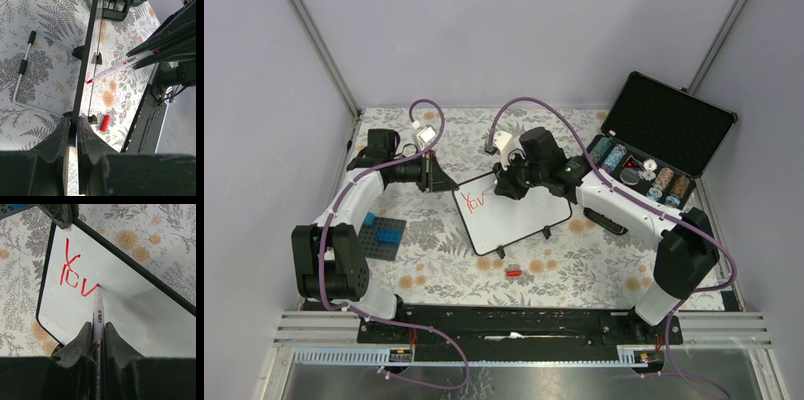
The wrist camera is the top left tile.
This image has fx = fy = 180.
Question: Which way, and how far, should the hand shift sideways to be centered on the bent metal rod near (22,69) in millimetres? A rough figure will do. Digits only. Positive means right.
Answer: -95

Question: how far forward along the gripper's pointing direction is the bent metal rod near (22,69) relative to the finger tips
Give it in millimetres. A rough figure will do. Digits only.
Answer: 156

